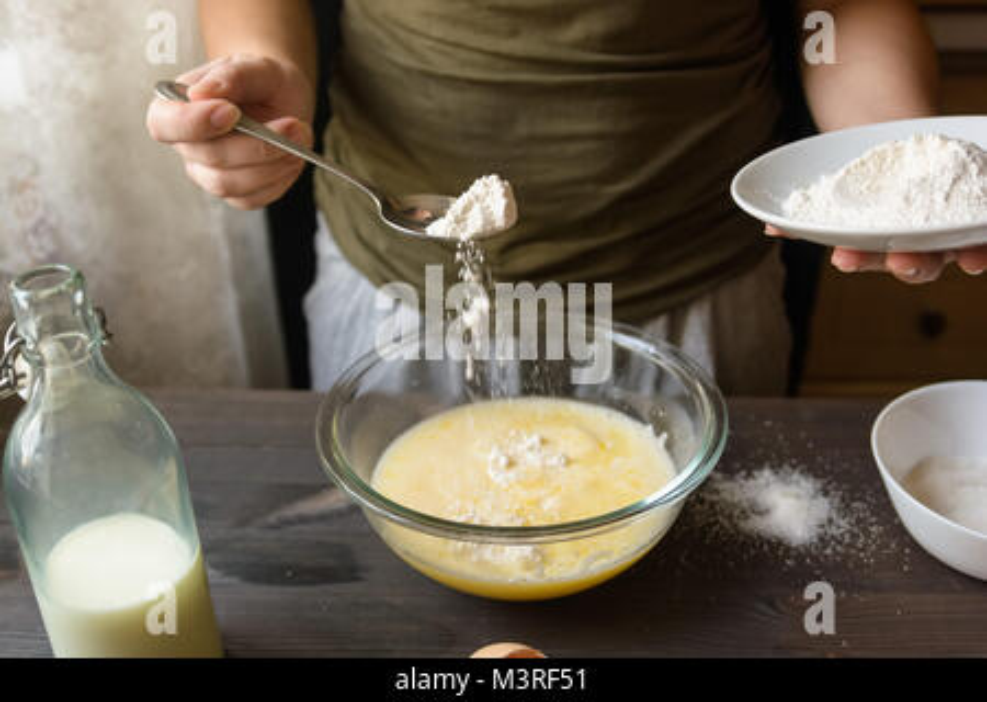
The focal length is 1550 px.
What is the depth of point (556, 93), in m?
0.964
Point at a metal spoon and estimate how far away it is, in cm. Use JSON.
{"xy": [387, 205], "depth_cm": 86.9}
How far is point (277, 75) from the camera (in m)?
0.920
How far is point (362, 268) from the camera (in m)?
1.062
